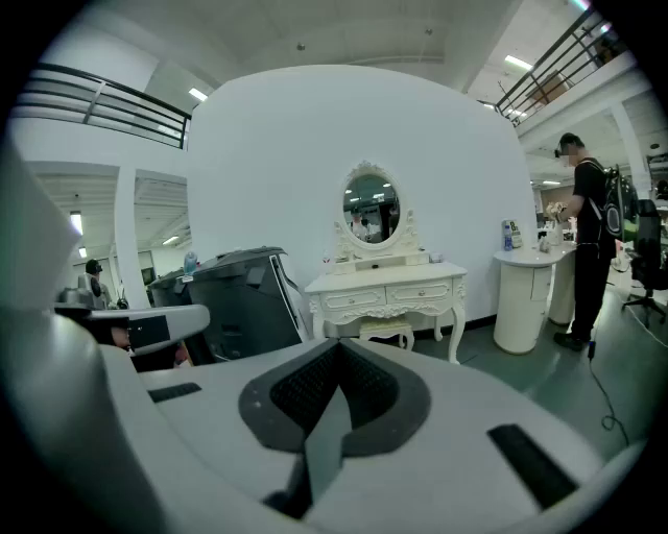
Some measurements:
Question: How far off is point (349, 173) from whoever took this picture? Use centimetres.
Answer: About 114.6 cm.

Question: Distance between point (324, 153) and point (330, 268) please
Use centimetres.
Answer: I'd say 95.8 cm.

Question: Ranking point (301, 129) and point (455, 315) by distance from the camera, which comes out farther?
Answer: Point (301, 129) is further away.

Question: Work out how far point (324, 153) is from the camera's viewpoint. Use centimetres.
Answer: Somewhere near 115.9 cm.

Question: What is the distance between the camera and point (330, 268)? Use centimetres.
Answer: I'd estimate 121.1 cm.

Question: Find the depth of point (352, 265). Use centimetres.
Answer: Somewhere near 117.8 cm.

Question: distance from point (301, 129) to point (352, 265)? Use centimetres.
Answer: 128.2 cm

